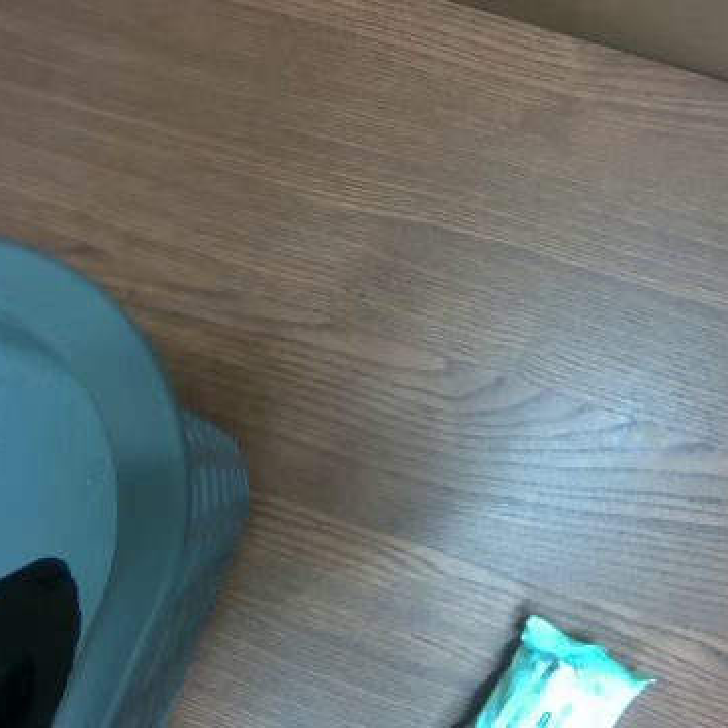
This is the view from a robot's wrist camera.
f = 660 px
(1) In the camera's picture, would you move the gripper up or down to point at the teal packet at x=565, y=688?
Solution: down
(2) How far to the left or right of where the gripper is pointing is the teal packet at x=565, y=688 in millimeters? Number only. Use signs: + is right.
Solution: 90
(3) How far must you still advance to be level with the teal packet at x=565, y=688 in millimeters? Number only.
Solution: 192
